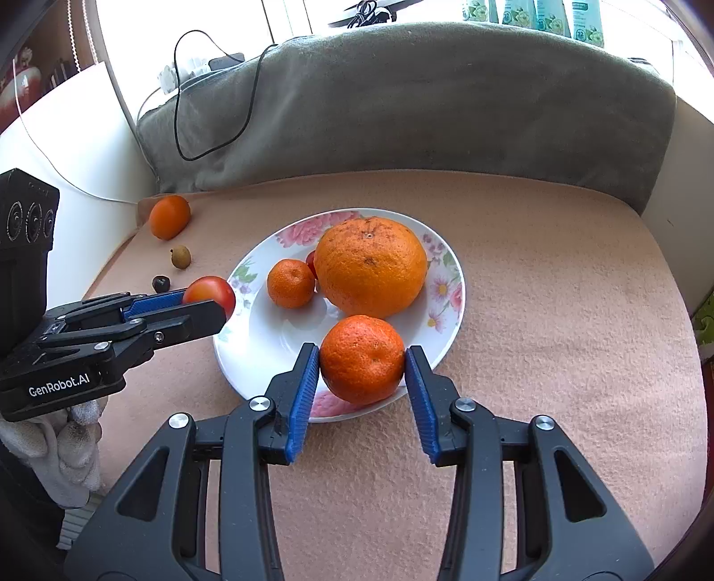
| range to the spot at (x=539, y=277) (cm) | 19 |
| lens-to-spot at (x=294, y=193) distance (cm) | 34 |
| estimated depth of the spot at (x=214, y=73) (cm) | 25 |
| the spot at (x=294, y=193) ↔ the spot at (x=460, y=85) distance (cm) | 24 |
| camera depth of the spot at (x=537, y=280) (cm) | 18 |
